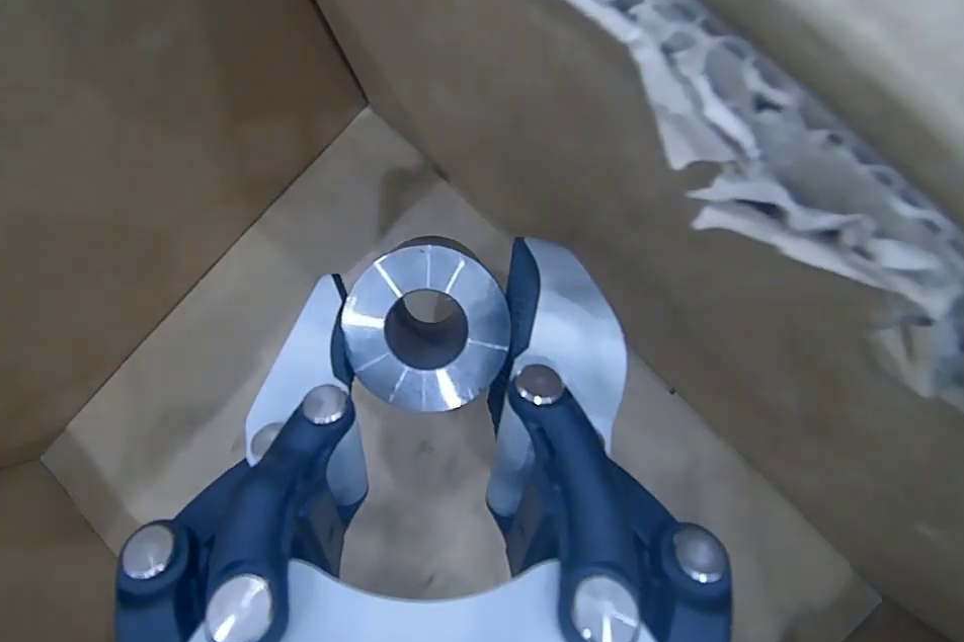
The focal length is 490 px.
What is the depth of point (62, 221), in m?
0.14
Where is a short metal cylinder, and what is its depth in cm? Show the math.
Pixel: (393, 375)
Endpoints: (368, 267), (485, 390)
Span in the image = √((485 − 368)² + (390 − 267)²) = 170 px
Real span ≈ 3.8 cm
Depth = focal length × real span ÷ span in the image = 490 × 3.8 ÷ 170 = 11.0 cm
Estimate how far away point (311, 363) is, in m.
0.10
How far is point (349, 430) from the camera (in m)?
0.09
